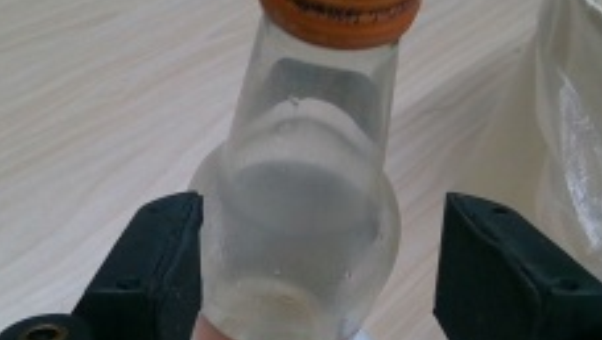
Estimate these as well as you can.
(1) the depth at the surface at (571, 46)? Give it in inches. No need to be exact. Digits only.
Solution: 8
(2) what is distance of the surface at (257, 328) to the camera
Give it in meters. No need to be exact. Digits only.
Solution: 0.16
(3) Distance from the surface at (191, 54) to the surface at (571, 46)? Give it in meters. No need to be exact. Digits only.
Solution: 0.23
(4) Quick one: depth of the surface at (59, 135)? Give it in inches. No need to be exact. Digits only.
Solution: 12
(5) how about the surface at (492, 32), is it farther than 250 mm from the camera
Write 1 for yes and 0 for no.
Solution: 1
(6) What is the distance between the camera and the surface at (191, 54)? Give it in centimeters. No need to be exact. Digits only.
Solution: 37
